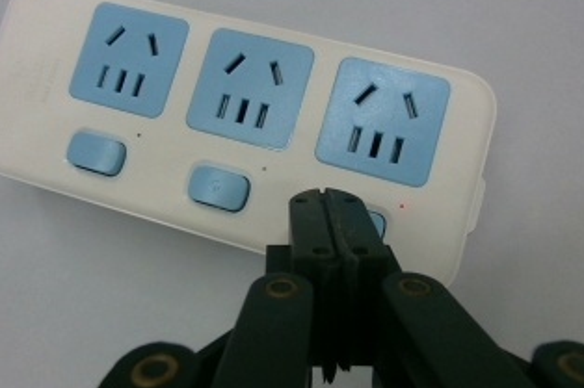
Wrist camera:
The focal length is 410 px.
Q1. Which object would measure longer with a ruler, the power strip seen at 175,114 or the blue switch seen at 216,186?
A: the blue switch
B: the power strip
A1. B: the power strip

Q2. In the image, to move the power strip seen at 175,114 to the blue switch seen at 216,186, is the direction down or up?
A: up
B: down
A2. B: down

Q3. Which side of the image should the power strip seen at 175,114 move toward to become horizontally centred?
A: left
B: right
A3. B: right

